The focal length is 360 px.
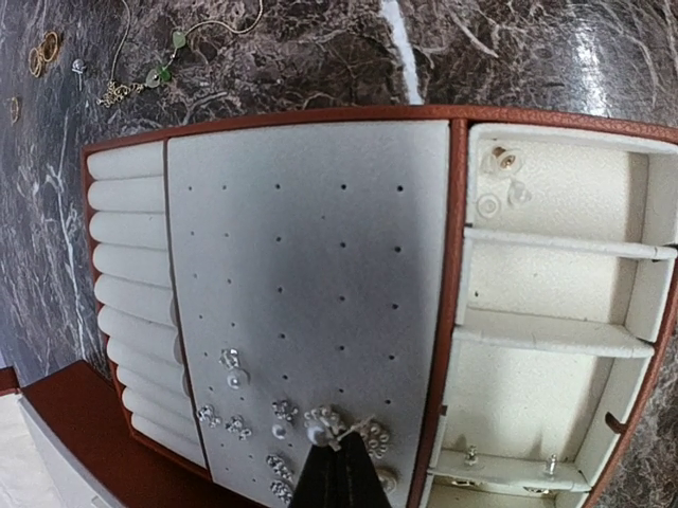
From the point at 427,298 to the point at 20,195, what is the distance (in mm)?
318

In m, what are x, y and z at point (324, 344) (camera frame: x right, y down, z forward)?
(-0.001, 0.025, 0.099)

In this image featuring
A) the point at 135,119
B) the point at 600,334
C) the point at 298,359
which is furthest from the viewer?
the point at 135,119

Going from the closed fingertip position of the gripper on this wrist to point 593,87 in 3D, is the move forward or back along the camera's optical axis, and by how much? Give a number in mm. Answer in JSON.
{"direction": "back", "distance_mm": 18}

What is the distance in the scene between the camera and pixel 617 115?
0.073 m

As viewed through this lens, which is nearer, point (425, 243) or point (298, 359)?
point (425, 243)

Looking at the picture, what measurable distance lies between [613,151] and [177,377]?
0.167 metres

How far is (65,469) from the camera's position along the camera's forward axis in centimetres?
20.0

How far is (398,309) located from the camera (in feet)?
0.289

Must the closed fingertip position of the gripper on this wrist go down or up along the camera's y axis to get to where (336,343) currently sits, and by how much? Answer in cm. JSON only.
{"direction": "up", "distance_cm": 3.0}

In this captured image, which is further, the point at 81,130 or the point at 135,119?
the point at 81,130

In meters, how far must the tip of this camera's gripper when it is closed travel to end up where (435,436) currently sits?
0.028

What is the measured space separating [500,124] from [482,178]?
0.072 feet

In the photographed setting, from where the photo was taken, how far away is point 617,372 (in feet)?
0.260

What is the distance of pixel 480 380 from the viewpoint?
102 mm

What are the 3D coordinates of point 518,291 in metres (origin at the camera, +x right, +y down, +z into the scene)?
(0.053, 0.010, 0.093)

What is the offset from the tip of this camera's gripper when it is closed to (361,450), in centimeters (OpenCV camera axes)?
(0.5, -0.7, -1.4)

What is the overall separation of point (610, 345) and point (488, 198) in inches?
1.98

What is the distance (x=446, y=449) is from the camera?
0.360ft

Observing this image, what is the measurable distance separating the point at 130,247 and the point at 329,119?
0.096 metres

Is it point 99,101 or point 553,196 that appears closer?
point 553,196

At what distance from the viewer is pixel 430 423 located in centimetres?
9.1

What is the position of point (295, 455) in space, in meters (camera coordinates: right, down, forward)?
(-0.012, 0.070, 0.114)

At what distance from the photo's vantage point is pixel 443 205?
0.259ft

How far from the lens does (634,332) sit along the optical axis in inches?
2.88

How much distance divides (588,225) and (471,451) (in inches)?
2.96

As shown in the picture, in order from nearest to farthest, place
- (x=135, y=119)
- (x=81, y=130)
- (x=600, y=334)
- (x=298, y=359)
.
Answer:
(x=600, y=334) → (x=298, y=359) → (x=135, y=119) → (x=81, y=130)
